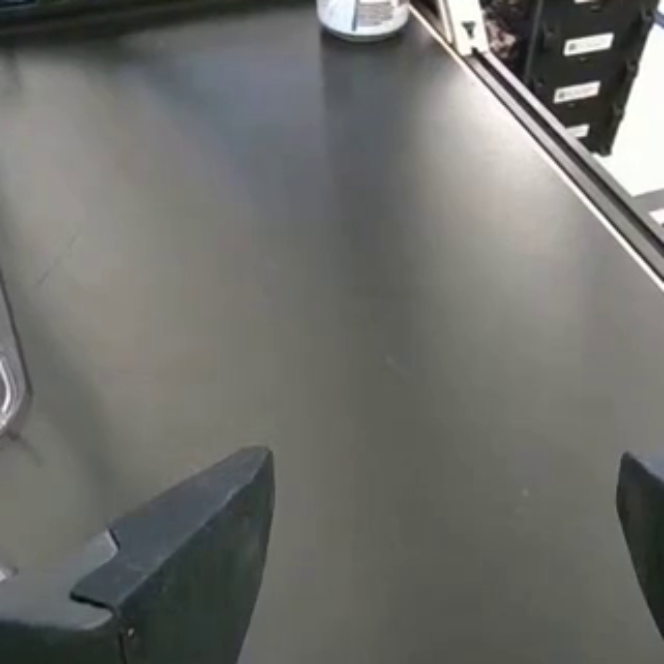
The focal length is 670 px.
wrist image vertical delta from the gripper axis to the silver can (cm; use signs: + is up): +11.4
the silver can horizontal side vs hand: left
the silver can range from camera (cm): 40.5
